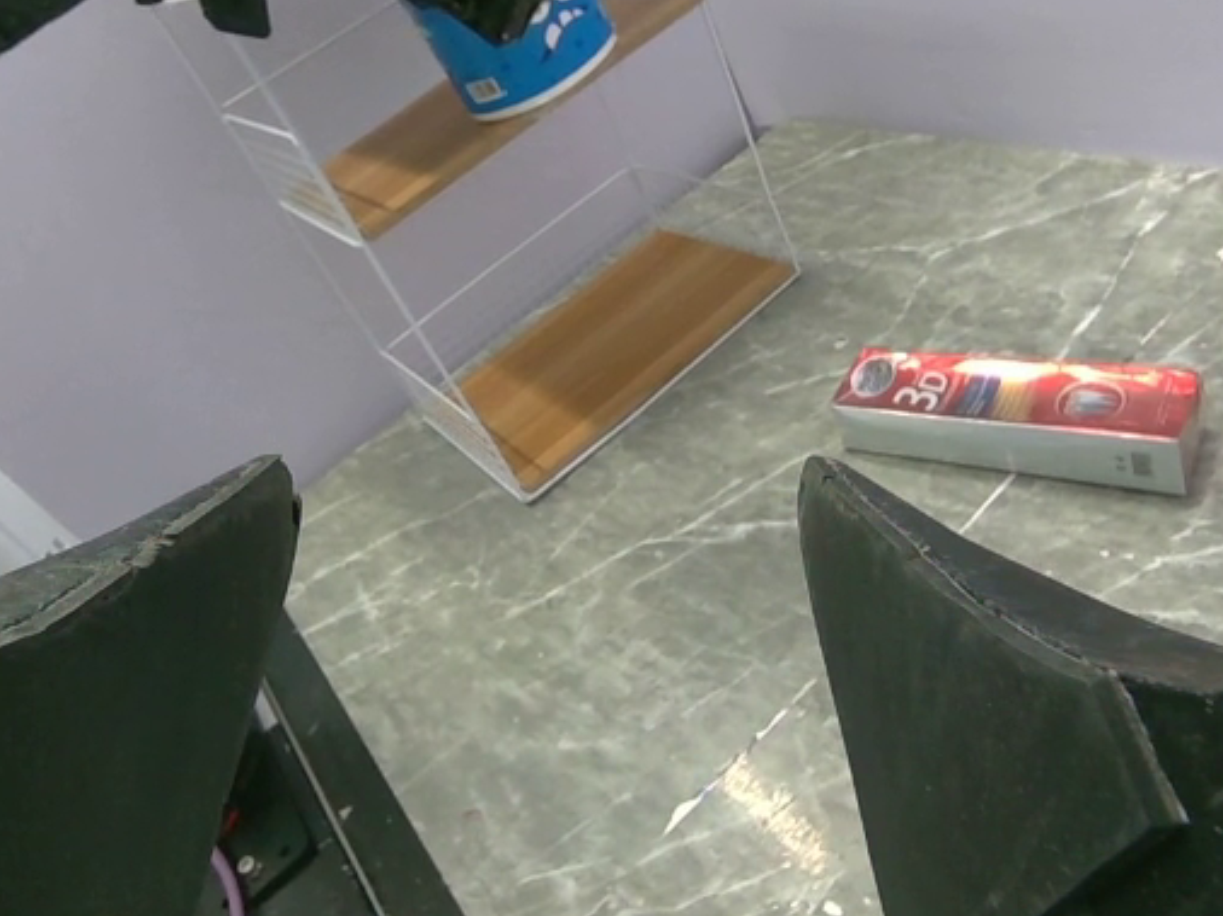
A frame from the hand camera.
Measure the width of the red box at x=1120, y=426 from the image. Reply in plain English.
The width of the red box at x=1120, y=426 is 6.6 centimetres.
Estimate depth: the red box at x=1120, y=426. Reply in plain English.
In this image, the depth of the red box at x=1120, y=426 is roughly 49.5 centimetres.
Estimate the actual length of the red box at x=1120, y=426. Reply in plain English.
At its longest, the red box at x=1120, y=426 measures roughly 19.6 centimetres.
